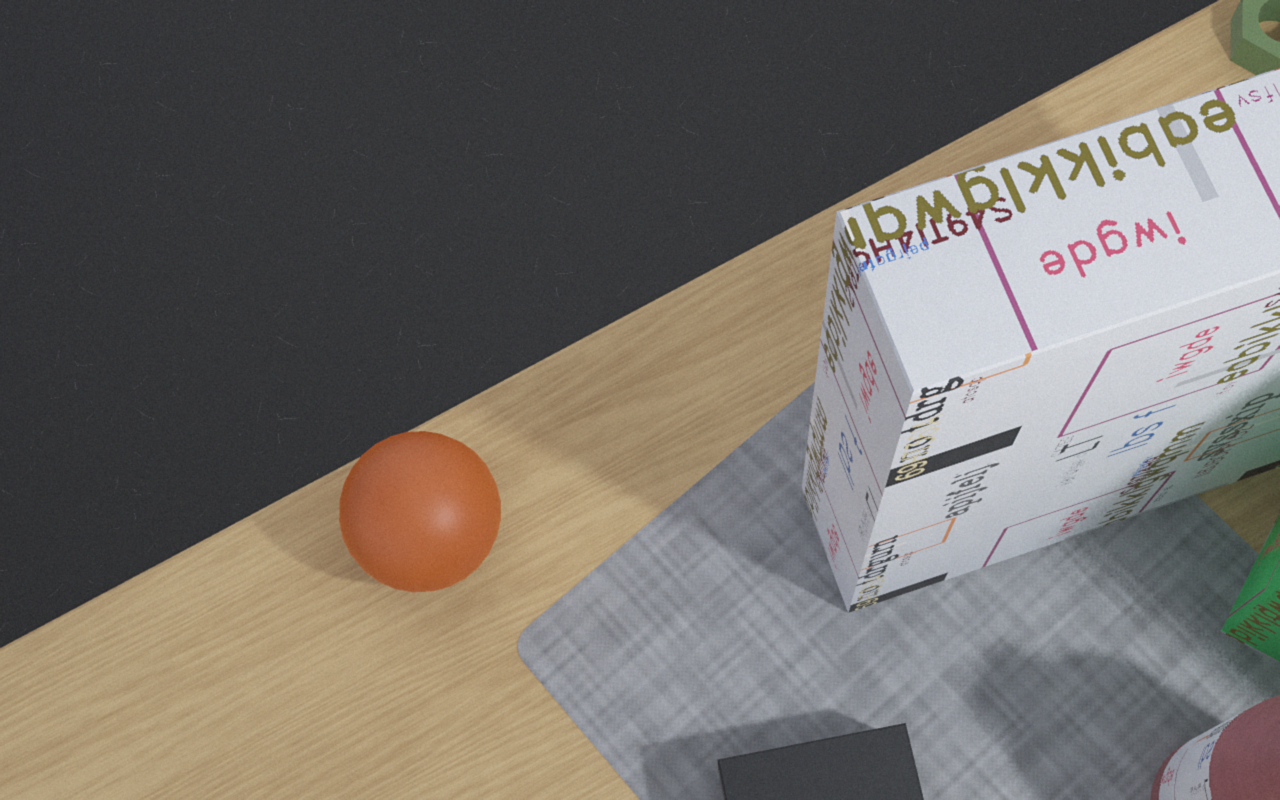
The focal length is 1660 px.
How far away does the ball located at (419, 511) sit from the point where this was shot?
[a] 98.6 cm
[b] 43.3 cm
[c] 148.6 cm
[d] 65.4 cm
d
Depth to point (864, 346), please.
[a] 48.1 cm
[b] 90.0 cm
a
Which is further off, point (1192, 297) or point (512, 717)?
[a] point (512, 717)
[b] point (1192, 297)
a
What's the range from the camera to point (1044, 338)?
[a] 91.3 cm
[b] 44.2 cm
b
How far is the ball located at (419, 511) to point (417, 462)?
2.1 cm
What's the distance from my viewpoint to point (417, 462)?
[a] 40.7 cm
[b] 66.1 cm
b
Camera-to-point (68, 29) range?
[a] 81.3 cm
[b] 174.9 cm
b
Let me know the depth of point (497, 185).
[a] 250.5 cm
[b] 378.4 cm
[c] 109.8 cm
[d] 165.9 cm
d
